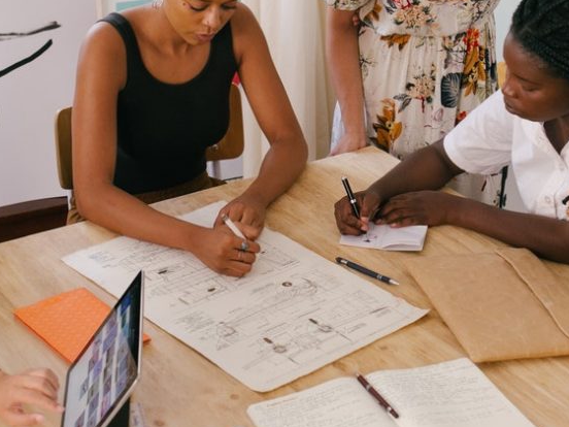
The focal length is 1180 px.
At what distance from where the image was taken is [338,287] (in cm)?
196

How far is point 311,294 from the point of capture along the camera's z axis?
193cm

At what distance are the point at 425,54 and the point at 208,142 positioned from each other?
0.55 m

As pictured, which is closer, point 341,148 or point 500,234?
point 500,234

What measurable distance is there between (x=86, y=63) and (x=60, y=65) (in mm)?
1216

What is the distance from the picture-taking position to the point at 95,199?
2131mm

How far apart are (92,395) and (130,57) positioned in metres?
0.95

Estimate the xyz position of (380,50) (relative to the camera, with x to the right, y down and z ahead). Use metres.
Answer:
(0.22, -0.37, 2.69)

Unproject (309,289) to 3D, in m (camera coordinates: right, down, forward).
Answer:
(0.04, 0.12, 1.95)

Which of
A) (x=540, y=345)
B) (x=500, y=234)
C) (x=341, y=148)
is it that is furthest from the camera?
(x=341, y=148)

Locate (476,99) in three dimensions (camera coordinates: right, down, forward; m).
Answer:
(0.45, -0.27, 2.74)

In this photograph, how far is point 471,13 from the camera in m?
2.61

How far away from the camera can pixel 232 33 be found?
2400 mm

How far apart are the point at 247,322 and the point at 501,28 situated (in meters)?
1.99

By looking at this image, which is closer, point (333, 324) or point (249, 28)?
point (333, 324)

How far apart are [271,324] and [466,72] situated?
1073mm

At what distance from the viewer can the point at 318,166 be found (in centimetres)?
244

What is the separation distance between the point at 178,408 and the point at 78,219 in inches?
34.9

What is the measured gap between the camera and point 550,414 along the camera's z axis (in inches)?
65.7

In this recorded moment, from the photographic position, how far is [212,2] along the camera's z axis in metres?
2.18

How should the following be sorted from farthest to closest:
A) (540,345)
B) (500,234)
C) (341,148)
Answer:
(341,148), (500,234), (540,345)

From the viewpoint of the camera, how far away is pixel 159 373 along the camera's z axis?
5.67ft
